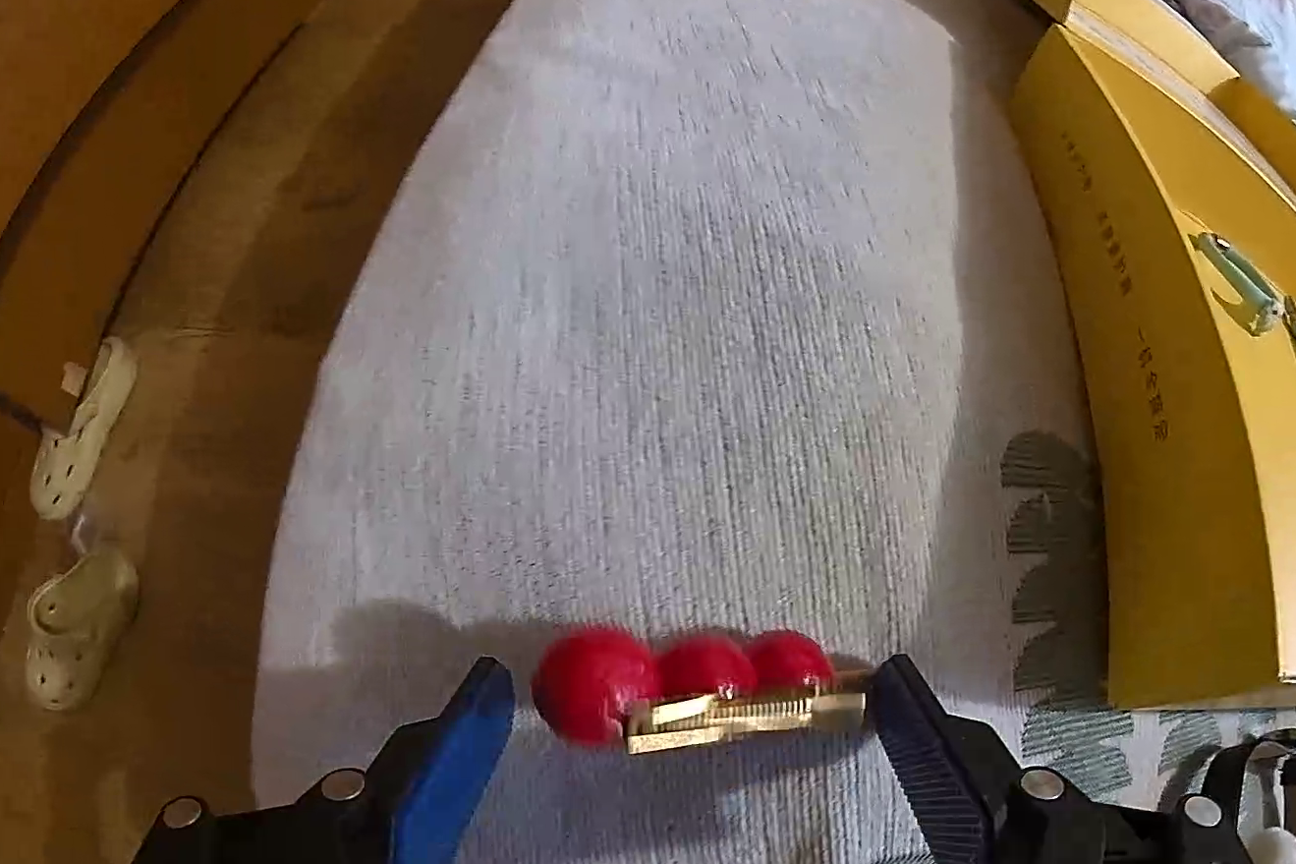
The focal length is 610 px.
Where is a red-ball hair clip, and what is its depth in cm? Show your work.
Location: (695, 689)
Edge pixels: (697, 744), (699, 634)
Span in the image = √((699 - 697)² + (744 - 634)²) = 110 px
True span ≈ 2.1 cm
Depth = focal length × true span / span in the image = 610 × 2.1 / 110 = 11.6 cm
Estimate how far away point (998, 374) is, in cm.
14.1
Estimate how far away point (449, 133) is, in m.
0.166
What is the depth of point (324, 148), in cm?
62.0
